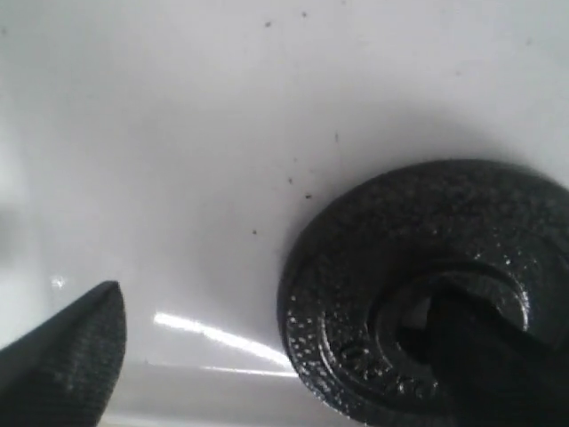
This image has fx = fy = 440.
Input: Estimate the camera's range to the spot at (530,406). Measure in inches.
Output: 3 in
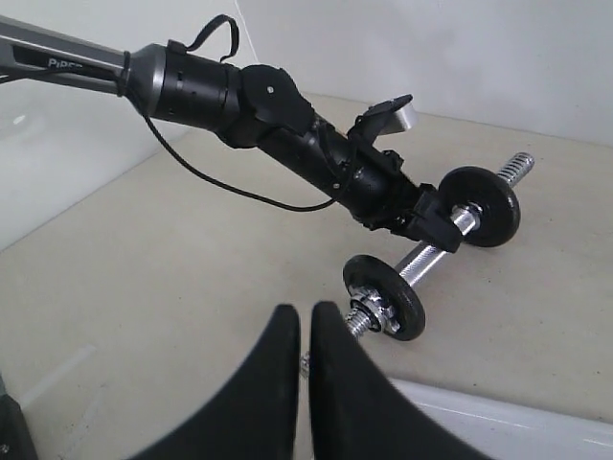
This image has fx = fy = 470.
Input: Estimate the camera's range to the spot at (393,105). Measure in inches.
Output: 17 in
